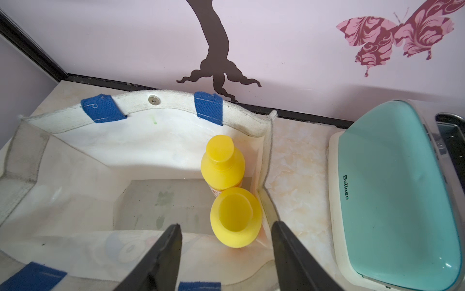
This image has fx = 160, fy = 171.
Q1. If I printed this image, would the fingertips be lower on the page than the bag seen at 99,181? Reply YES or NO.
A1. YES.

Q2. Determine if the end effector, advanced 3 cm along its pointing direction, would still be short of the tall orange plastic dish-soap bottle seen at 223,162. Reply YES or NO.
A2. YES.

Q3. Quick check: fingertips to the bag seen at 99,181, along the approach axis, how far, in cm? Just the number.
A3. 16.2

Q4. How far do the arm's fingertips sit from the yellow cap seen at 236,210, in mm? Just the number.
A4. 56

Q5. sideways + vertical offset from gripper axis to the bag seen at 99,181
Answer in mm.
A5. left 226 / down 101

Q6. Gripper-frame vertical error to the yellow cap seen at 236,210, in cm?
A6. down 3.3

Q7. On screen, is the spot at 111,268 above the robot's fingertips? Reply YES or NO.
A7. NO.

